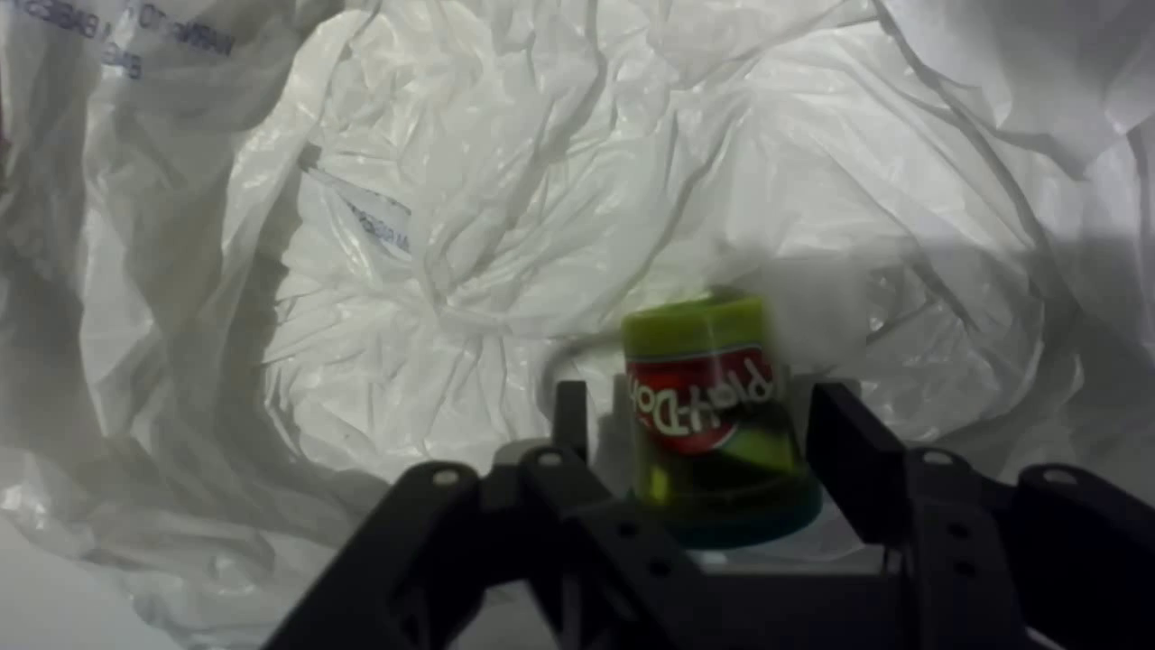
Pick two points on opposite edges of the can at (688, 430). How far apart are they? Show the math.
Actual size ≈ 3.8 cm
Edges: (635, 446), (787, 402)
Size in the image = sqrt((787 - 635)^2 + (446 - 402)^2) = 158 px
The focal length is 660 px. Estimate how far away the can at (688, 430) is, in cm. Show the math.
Depth = focal length * actual size / size in the image = 660 * 3.8 / 158 = 15.9 cm
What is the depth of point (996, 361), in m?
0.172
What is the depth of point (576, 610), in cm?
10.2
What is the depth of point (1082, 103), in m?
0.131
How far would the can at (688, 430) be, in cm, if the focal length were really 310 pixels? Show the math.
Depth = focal length * actual size / size in the image = 310 * 3.8 / 158 = 7.5 cm
